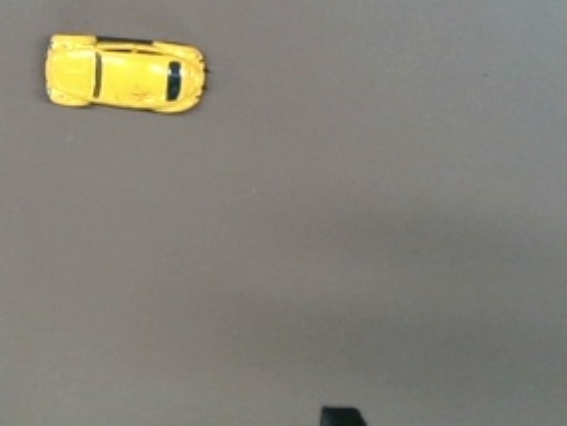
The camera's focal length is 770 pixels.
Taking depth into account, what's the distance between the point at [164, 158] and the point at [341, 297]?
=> 16.4 cm
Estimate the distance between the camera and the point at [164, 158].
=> 53.3 cm
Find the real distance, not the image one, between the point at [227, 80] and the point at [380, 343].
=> 22.5 cm
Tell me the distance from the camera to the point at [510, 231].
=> 58.0 cm
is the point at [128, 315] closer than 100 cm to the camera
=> yes
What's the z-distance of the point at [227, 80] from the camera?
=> 52.3 cm
